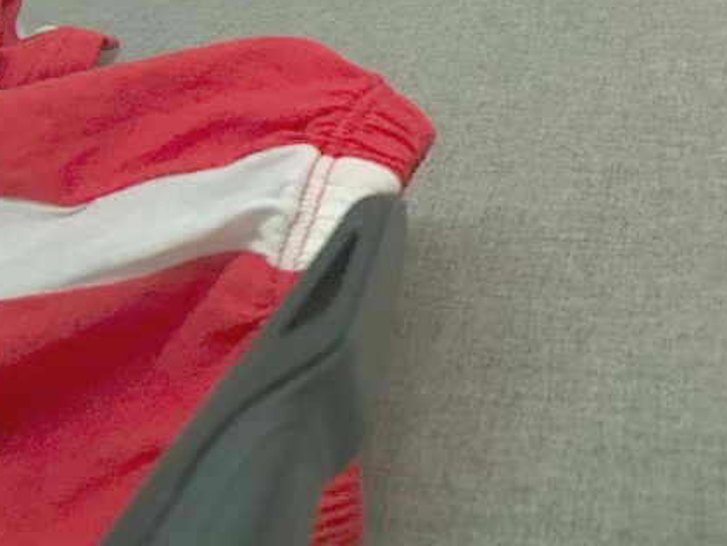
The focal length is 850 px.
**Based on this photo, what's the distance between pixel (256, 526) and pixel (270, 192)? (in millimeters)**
It comes to 100 mm.

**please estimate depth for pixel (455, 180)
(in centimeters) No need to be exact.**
Looks like 24 cm.

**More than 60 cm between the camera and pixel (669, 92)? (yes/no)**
No

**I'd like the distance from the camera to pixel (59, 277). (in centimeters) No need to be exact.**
Roughly 19 cm.

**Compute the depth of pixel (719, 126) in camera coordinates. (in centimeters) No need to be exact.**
22 cm.

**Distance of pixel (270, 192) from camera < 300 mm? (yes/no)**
Yes

